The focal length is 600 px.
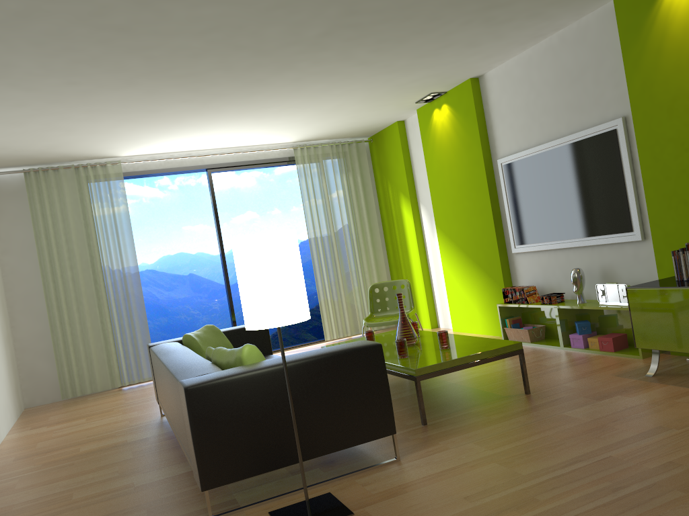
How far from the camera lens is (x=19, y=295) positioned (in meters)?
6.57

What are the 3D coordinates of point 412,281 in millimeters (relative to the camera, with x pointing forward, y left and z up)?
(7706, -882, -308)

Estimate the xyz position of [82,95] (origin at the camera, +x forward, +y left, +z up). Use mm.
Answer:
(4591, 2017, 1250)

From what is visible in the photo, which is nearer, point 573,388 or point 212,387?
point 212,387

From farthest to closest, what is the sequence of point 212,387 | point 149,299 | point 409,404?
1. point 149,299
2. point 409,404
3. point 212,387

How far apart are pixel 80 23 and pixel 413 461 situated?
3.02 metres

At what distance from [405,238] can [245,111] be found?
2.82 m

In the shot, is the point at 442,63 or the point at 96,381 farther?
the point at 96,381

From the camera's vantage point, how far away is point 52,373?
21.8 feet

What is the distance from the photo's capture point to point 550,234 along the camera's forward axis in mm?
5346

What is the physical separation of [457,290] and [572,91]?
2614mm

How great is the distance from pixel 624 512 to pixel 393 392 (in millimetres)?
2467

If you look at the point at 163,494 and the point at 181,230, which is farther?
the point at 181,230

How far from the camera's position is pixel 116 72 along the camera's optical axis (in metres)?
4.22

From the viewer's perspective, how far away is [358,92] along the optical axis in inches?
229

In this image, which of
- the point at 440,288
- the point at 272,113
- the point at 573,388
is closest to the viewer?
the point at 573,388

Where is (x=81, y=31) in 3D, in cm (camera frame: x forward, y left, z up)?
(349, 153, 132)

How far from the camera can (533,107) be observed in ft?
17.5

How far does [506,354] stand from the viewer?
152 inches

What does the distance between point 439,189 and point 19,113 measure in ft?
13.8

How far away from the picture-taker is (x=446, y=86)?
20.1ft

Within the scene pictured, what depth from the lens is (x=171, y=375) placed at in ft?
10.7

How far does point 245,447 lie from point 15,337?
490 cm
